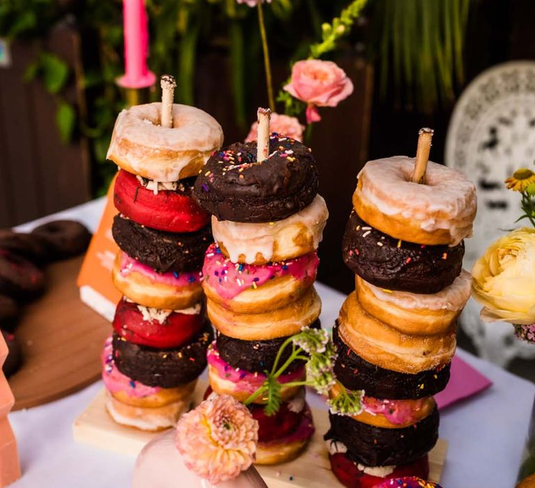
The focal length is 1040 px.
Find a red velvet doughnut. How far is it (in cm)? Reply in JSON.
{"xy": [157, 206], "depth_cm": 78.2}
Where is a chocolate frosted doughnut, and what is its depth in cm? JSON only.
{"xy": [258, 181], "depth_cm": 71.5}
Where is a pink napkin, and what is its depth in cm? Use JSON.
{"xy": [461, 383], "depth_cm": 96.6}
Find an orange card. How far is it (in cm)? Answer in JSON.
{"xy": [100, 265], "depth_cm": 103.8}
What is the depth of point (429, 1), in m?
1.36
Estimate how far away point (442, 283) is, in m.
0.73
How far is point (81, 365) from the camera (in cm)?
97.9
